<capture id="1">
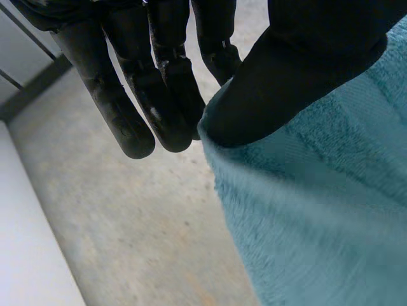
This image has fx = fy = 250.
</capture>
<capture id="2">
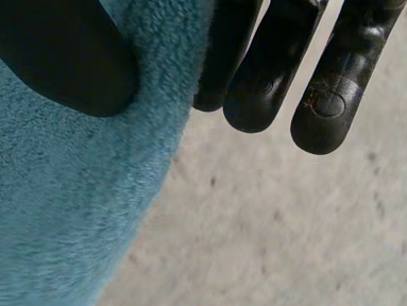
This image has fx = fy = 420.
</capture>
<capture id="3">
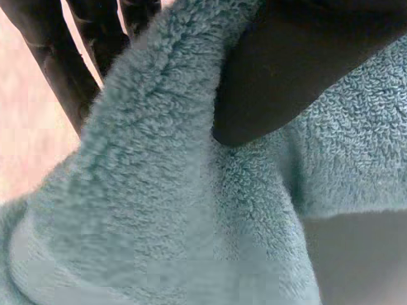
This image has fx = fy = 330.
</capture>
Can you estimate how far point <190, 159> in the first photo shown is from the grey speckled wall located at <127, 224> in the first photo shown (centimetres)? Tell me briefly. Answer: Estimated: 23.2 centimetres.
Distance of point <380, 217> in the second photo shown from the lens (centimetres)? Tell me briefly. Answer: That's 64.4 centimetres.
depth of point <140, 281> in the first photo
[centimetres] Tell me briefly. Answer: Approximately 55.9 centimetres.
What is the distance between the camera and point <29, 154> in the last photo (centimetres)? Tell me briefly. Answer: Maybe 53.5 centimetres.
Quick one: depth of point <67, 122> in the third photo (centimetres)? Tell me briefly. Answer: 55.5 centimetres or so.
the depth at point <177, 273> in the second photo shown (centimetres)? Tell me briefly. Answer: 56.6 centimetres or so.
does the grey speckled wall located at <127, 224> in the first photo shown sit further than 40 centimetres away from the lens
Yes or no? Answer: Yes
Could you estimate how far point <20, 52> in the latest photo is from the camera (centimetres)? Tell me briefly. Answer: Approximately 51.2 centimetres.
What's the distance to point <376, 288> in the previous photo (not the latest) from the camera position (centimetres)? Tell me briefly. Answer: Around 63.0 centimetres.
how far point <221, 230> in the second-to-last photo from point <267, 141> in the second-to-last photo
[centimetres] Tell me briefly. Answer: Close to 14.3 centimetres.
